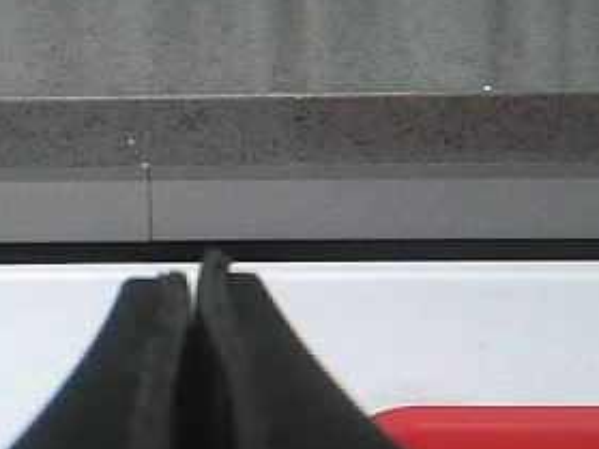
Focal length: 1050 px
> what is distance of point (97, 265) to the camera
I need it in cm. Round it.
58 cm from the camera.
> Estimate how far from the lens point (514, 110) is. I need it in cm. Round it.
Roughly 55 cm.
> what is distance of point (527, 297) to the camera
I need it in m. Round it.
Close to 0.56 m.
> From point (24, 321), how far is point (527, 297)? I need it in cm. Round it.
Roughly 25 cm.
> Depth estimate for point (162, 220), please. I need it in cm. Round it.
Approximately 58 cm.
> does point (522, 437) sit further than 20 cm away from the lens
Yes
